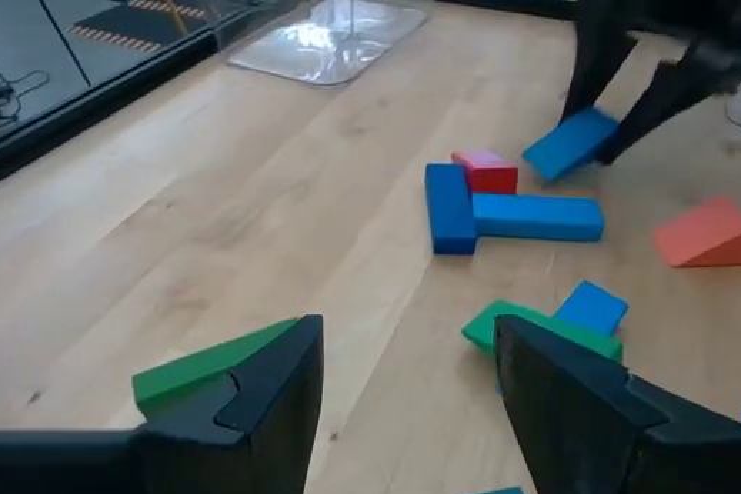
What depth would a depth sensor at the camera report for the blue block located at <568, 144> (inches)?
Approx. 11.8 in
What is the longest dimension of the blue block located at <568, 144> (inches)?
Approx. 2.3 in
